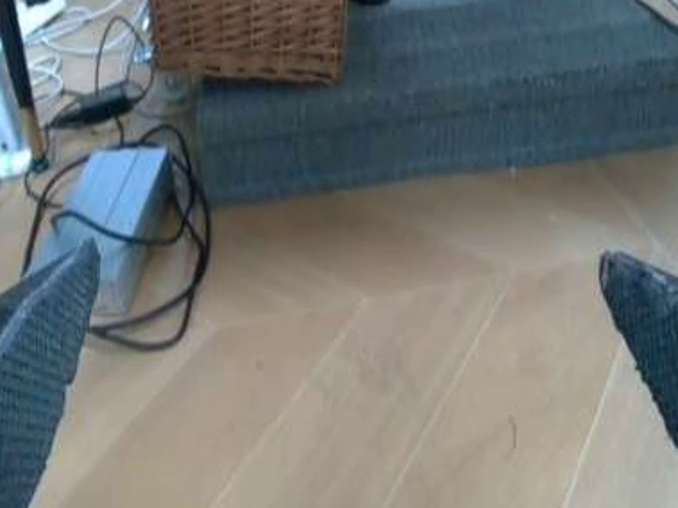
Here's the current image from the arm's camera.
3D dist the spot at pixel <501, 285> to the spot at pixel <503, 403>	15.7cm
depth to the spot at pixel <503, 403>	67.1cm
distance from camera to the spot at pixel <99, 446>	63.3cm
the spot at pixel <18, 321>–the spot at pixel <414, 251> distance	76.6cm
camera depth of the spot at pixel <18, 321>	8.6cm
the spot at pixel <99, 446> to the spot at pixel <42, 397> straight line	60.2cm
